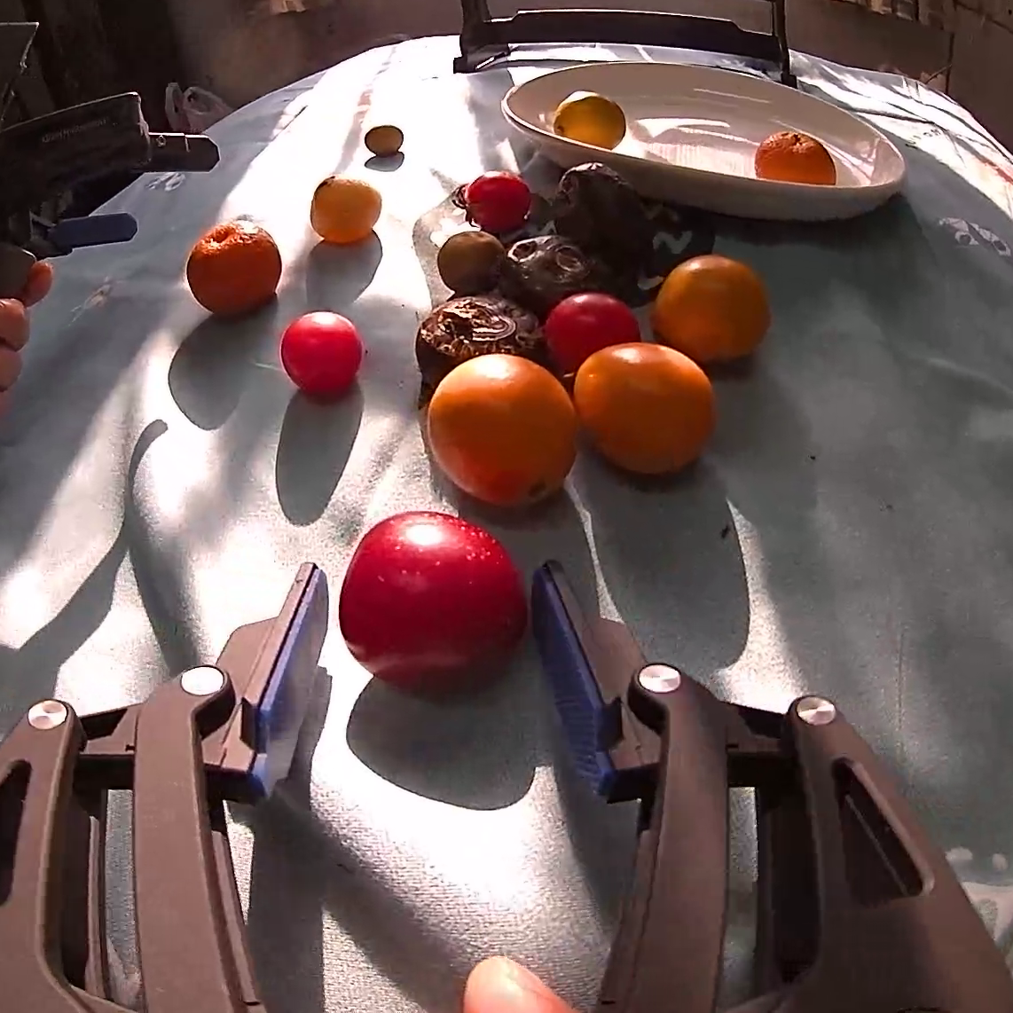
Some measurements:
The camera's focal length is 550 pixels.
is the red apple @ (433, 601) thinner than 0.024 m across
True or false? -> false
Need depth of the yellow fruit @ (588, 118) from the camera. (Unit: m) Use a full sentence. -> From the lens, the yellow fruit @ (588, 118) is about 0.251 m away.
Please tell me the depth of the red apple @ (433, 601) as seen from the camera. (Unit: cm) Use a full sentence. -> Along the camera's viewing axis, the red apple @ (433, 601) is 10.0 cm out.
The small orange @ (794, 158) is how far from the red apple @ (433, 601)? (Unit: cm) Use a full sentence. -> The real-world distance between the red apple @ (433, 601) and the small orange @ (794, 158) is approximately 26.0 cm.
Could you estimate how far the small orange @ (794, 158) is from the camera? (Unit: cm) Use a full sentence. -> The small orange @ (794, 158) has a depth from the camera of 19.6 cm.
